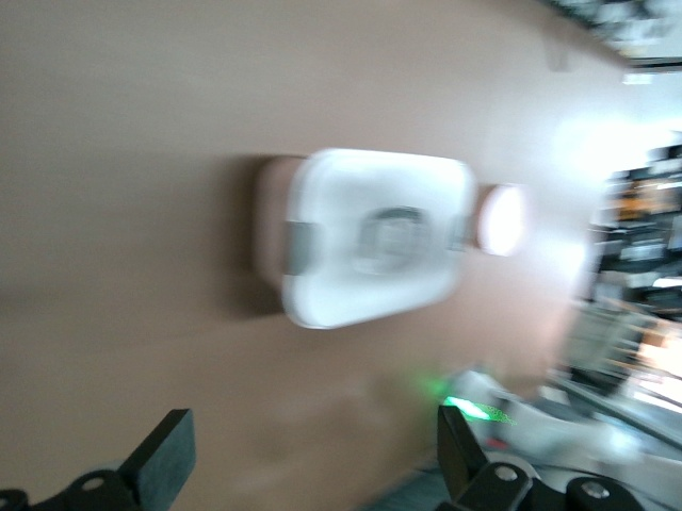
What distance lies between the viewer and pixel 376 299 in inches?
23.71

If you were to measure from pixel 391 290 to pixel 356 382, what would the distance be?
324 mm

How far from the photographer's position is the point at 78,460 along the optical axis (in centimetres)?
54.9

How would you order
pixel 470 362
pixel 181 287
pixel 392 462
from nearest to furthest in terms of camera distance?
pixel 181 287 < pixel 392 462 < pixel 470 362

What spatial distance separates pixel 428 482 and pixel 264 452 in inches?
23.37

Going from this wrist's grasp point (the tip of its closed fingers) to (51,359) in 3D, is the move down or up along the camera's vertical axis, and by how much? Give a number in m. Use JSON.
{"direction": "down", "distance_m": 0.059}

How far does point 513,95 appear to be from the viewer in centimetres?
92.8

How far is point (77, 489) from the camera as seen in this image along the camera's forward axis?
0.332 feet

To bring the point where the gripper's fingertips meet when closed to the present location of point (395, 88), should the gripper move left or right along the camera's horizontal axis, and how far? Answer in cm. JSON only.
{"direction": "right", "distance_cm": 10.0}

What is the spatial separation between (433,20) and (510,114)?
32.6cm

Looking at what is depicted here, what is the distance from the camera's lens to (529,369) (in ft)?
4.571

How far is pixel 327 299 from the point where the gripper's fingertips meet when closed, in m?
0.379

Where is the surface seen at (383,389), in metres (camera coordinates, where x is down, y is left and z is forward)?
(0.289, -0.086, 0.923)

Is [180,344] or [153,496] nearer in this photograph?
[153,496]

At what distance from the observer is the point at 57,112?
439mm

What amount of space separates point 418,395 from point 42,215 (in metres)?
0.854

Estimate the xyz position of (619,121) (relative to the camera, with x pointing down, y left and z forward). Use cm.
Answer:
(-44.6, -88.6, 131.8)

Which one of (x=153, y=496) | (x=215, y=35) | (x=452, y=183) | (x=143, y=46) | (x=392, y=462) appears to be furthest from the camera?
(x=392, y=462)

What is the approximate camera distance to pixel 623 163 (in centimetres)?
142.5

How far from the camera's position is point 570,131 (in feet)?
3.719

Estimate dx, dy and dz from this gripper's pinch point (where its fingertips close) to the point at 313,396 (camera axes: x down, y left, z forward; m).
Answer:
(0.200, 0.049, 0.629)

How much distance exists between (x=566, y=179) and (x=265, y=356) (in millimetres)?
1007

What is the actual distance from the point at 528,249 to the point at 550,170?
223 millimetres

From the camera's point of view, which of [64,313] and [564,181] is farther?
[564,181]

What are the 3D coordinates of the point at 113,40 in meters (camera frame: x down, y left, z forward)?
(-0.243, 0.256, 0.453)

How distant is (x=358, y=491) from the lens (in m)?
0.969

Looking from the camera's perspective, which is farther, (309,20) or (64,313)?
(309,20)
